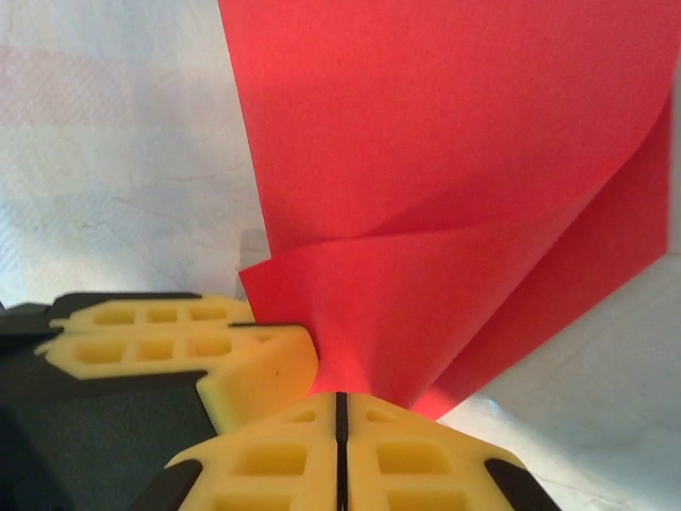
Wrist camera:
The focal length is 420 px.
Q1. How far must the end effector move forward until its tips are level with the sheet @ (447, 160)? [cm] Answer in JSON.
A1. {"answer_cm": 2.0}

Q2. Across and up/down, how far is the sheet @ (447, 160) from where the TCP is pointing? [cm] Answer in JSON. Use signs: + is right and down.
A2. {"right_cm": 2.2, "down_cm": -5.2}

